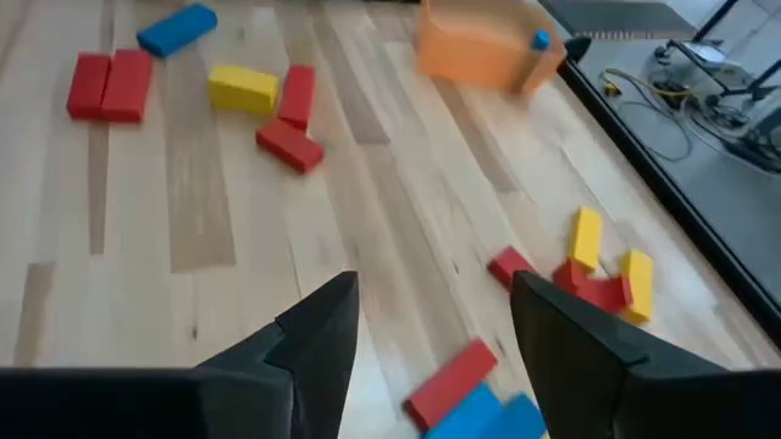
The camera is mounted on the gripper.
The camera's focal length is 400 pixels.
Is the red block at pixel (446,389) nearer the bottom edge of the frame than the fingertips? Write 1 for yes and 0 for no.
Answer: 1
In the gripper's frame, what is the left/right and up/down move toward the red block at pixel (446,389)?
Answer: 2.4 centimetres right and 15.4 centimetres down
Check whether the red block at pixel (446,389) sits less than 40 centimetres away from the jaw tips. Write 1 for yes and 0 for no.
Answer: 1
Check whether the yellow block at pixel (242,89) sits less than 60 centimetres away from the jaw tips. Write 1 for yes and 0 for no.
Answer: 1
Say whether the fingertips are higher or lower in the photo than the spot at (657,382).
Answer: higher
